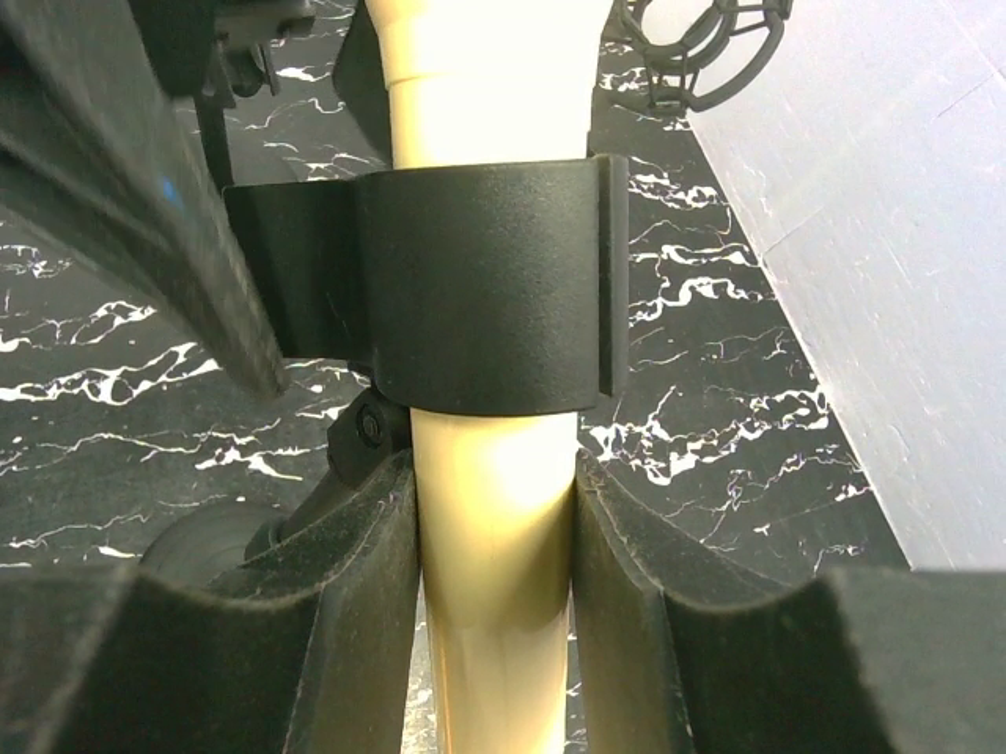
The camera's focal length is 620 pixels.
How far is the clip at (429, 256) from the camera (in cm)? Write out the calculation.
True span ≈ 4.0 cm
Endpoints: (424, 169), (438, 412)
Apparent span = sqrt((438 - 424)^2 + (412 - 169)^2) = 243 px
Depth = focal length * true span / apparent span = 620 * 4.0 / 243 = 10.2 cm
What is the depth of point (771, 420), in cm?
54.2
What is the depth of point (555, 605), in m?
0.127
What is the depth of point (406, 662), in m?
0.117
